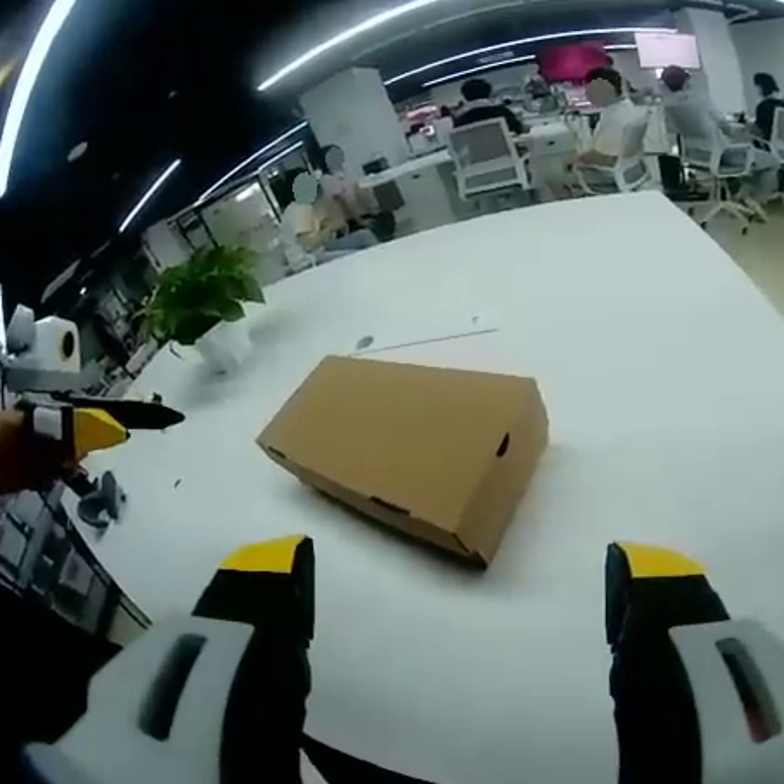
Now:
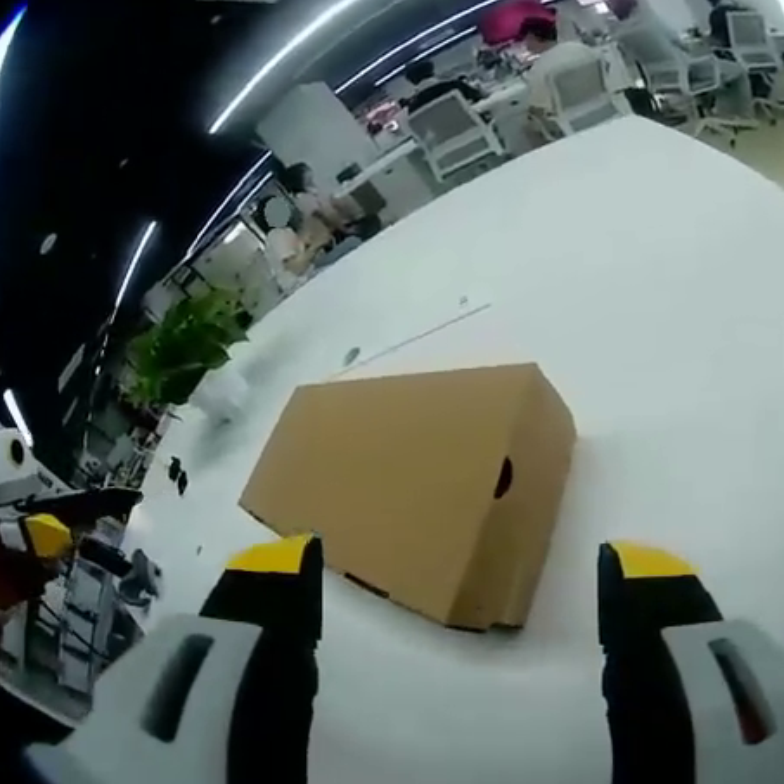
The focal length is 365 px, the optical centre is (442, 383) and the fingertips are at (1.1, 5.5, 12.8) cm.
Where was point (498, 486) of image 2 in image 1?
[500, 448]
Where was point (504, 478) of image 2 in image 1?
[504, 445]
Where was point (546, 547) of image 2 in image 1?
[513, 510]
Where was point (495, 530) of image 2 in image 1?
[491, 480]
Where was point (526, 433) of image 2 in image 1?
[522, 425]
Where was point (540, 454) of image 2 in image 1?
[527, 443]
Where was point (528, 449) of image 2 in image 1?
[520, 436]
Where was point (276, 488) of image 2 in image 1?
[299, 431]
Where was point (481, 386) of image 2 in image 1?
[493, 385]
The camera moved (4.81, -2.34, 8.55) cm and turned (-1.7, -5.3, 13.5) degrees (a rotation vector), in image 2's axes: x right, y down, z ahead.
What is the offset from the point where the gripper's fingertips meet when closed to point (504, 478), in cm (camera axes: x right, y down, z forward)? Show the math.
In image 1: (504, 445)
Lens distortion: small
Without the rotation = (504, 445) rotated by (1.7, 5.3, -13.5) degrees = (551, 415)
Parallax in y = 415 - 478 = -63 px
Pixels from centre = 415 - 383 = 32 px
Depth = (focal length * move down - pixels from centre * move ahead) / parallax = (365 * (-2.34) - 32 * 8.55) / (-63) = (-854.1 - 273.6) / (-63) = -1127.7 / (-63) = 17.9 cm
Right of the camera ~ 3.2 cm
Down from the camera ~ 4.8 cm
From the fingertips = (right, down, depth) - fingertips = (3.2, 4.8, 17.9) - (1.1, 5.5, 12.8) = (2.1, -0.7, 5.1) cm
Would closing now pinch that exact spot? no
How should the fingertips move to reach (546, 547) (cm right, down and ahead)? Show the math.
In image 1: (513, 510)
Lens distortion: too large to triangulate
Depth ~ 22.2 cm
Right of the camera ~ 7.0 cm
Down from the camera ~ 11.1 cm
From the fingertips = (right, down, depth) - fingertips = (7.0, 11.1, 22.2) - (1.1, 5.5, 12.8) = (5.9, 5.6, 9.4) cm
Would closing now pinch that exact spot? no
